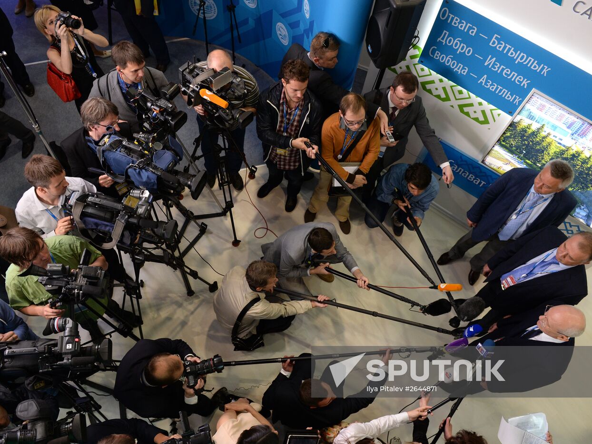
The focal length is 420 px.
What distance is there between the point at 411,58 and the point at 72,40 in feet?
9.74

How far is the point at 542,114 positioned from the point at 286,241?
7.56 ft

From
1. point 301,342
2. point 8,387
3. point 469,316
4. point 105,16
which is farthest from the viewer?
point 105,16

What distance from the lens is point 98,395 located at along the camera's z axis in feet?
10.8

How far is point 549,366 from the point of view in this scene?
112 inches

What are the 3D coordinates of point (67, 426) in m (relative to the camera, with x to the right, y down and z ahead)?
(-1.17, 1.04, 2.12)

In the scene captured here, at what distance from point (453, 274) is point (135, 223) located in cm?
308

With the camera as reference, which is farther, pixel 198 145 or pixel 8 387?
pixel 198 145

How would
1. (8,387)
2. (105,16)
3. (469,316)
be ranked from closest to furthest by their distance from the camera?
(8,387)
(469,316)
(105,16)

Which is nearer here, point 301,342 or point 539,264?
point 539,264

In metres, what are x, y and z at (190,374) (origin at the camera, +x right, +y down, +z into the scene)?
(-0.66, 0.95, 2.60)

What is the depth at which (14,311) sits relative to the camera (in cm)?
278

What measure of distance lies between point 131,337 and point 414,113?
314 cm

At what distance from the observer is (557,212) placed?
3.29 meters

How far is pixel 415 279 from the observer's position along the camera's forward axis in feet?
13.6

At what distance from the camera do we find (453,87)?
379cm

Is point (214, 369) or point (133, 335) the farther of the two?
point (133, 335)

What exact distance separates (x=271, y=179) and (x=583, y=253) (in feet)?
9.01

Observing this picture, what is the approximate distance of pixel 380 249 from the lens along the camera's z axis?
434 cm

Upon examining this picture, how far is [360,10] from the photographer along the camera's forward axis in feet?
11.8

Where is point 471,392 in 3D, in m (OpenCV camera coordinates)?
(1.30, 1.27, 3.15)

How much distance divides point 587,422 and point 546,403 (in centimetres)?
34

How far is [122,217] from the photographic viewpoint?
8.44ft
